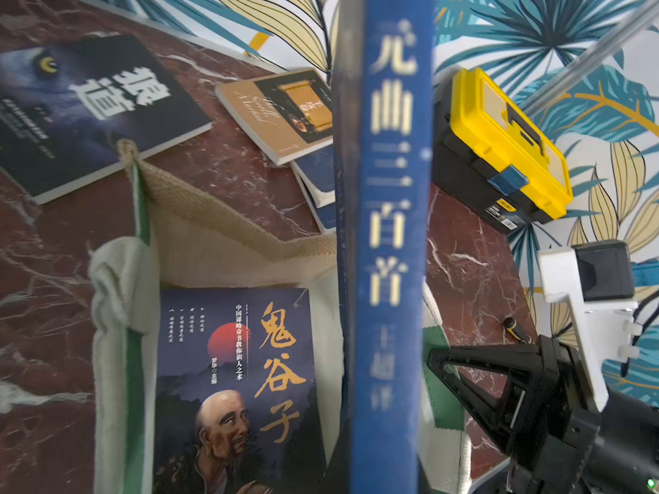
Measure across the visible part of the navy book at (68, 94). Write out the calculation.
True span ≈ 15.9 cm
Endpoints: (47, 46), (105, 175)
Span in the image = sqrt((105 - 47)^2 + (175 - 46)^2) = 141 px
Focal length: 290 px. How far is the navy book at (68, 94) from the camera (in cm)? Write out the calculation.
Depth = focal length * true span / span in the image = 290 * 15.9 / 141 = 32.7 cm
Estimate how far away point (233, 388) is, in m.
0.274
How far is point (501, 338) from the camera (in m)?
0.656
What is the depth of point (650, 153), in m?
0.616
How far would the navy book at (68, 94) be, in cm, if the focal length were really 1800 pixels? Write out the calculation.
Depth = focal length * true span / span in the image = 1800 * 15.9 / 141 = 203.0 cm
